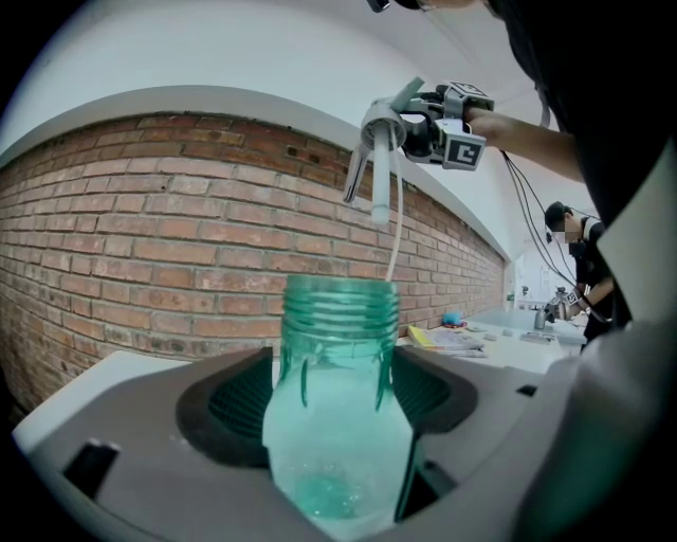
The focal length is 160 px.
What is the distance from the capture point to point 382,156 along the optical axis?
19.2 cm

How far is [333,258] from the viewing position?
1.596 ft

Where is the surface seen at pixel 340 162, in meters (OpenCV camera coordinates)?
(0.009, -0.392, 0.503)

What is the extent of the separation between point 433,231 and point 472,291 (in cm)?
72.1

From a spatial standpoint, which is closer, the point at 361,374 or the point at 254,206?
the point at 361,374

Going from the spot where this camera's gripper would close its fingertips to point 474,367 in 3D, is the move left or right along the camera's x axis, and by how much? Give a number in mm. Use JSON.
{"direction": "right", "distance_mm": 52}

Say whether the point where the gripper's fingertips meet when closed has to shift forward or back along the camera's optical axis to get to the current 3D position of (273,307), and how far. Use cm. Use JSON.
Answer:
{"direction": "forward", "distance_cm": 29.1}

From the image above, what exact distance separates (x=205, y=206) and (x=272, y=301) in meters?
0.302

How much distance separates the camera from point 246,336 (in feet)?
1.197

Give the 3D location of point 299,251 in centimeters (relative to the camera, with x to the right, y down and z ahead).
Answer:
(-10.5, -6.0, 43.8)

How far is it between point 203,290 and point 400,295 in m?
0.655

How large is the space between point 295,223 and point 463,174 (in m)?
1.055

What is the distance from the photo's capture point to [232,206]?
13.96 inches

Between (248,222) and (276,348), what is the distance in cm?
34.5

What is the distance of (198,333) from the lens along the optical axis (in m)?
0.308

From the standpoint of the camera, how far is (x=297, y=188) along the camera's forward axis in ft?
1.430

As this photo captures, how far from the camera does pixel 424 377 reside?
59mm

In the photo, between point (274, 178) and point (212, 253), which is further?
point (274, 178)

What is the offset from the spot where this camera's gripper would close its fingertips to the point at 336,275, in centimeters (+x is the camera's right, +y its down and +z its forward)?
(-1.0, -4.4, 38.0)

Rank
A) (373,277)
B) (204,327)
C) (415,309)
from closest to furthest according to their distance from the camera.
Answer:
(204,327) < (373,277) < (415,309)

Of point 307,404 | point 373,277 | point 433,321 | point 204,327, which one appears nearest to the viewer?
point 307,404

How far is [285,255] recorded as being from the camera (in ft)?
1.373

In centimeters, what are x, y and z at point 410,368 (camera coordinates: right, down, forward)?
(3.7, 4.8, 6.9)

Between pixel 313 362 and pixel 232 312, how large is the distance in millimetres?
382

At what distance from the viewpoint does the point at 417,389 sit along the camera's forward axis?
0.205ft

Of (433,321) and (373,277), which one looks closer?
(373,277)

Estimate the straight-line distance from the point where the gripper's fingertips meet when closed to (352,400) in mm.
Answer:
46
